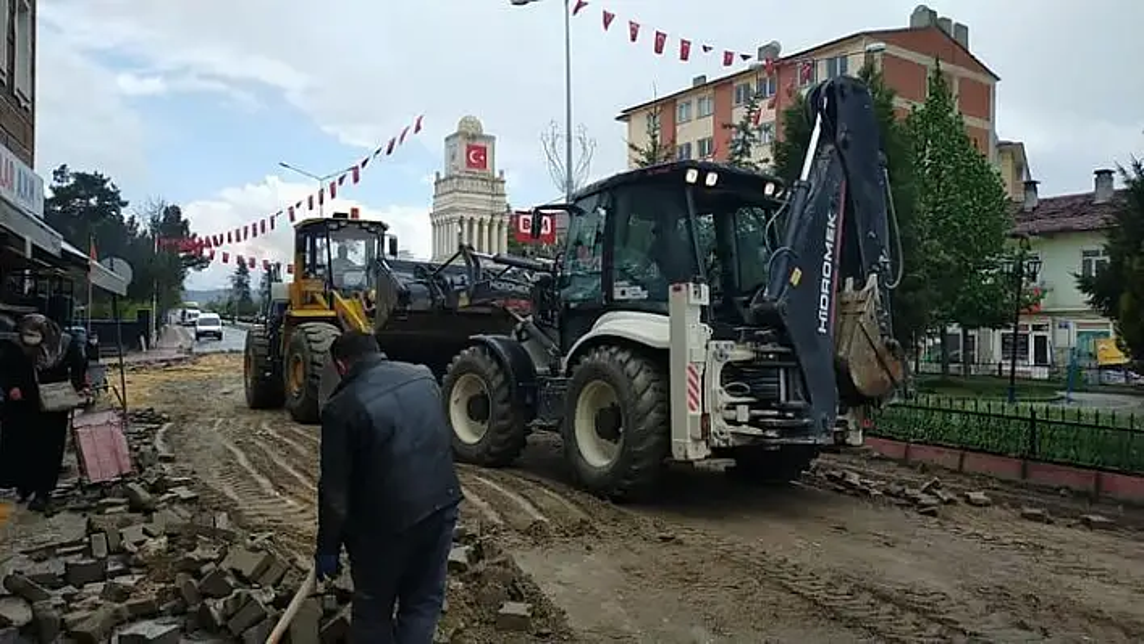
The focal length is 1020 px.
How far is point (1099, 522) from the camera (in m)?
8.375
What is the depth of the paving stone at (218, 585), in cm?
540.2
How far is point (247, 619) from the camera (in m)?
4.938
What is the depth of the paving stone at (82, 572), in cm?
605.9
